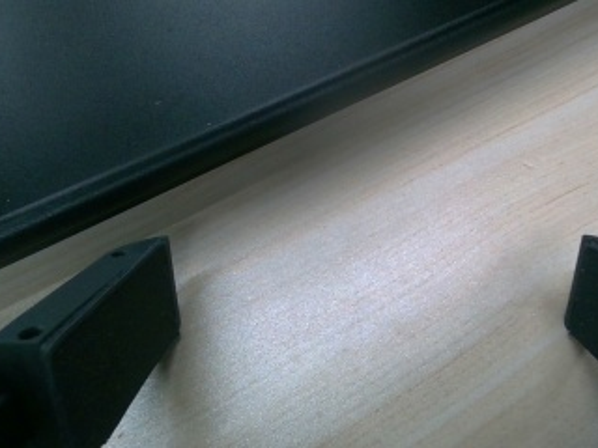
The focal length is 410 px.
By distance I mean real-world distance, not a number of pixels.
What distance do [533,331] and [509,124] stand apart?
7.3 cm

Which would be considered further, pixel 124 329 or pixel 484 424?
pixel 484 424

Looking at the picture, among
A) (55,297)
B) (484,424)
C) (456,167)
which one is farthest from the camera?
(456,167)

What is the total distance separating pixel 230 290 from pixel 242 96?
66 millimetres

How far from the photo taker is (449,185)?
132 millimetres

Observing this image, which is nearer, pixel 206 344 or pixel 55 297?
pixel 55 297

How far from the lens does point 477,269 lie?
0.392ft

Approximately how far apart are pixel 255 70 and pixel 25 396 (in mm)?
118

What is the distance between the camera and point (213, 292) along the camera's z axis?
0.124m

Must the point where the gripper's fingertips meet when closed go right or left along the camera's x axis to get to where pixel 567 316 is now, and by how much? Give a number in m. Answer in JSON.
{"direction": "right", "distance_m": 0.048}

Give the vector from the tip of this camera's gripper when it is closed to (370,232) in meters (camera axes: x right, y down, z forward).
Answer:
(0.004, -0.005, 0.015)

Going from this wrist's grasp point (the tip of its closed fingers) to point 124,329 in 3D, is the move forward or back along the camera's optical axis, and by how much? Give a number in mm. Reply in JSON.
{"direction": "back", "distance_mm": 37}

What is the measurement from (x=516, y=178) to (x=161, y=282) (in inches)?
4.47

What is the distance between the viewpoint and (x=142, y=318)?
0.082 m

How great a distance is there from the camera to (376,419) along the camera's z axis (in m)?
0.105

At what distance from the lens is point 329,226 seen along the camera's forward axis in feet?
0.427

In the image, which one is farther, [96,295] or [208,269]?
[208,269]

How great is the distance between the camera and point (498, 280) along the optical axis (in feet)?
0.385

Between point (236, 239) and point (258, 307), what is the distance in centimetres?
2.3

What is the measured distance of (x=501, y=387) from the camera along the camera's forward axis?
0.106m

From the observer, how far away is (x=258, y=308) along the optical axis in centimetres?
12.1

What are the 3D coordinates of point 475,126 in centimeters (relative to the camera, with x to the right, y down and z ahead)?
(6.3, -3.5, 13.9)

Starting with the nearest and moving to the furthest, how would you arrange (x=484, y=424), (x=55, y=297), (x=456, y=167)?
1. (x=55, y=297)
2. (x=484, y=424)
3. (x=456, y=167)

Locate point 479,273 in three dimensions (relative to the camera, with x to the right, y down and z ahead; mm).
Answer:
(55, 15, 119)

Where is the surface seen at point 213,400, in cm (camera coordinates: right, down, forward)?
(-2.2, 4.7, 11.0)

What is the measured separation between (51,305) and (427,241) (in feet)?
0.320

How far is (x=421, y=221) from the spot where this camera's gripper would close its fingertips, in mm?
27
